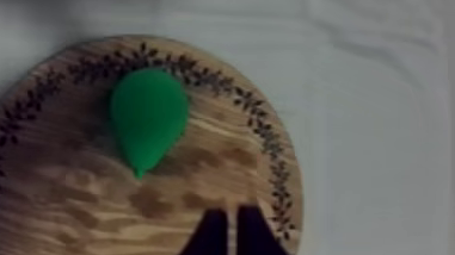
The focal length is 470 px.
Input: For my lab report, what is the width of the pear at (148, 116)? I need it in cm.
Output: 6.4 cm
Input: How far is the pear at (148, 116) from where the picture was taken? I need it in cm.
Output: 33.5 cm
Input: The board at (75, 236) — depth? I need it in cm.
Output: 35.5 cm
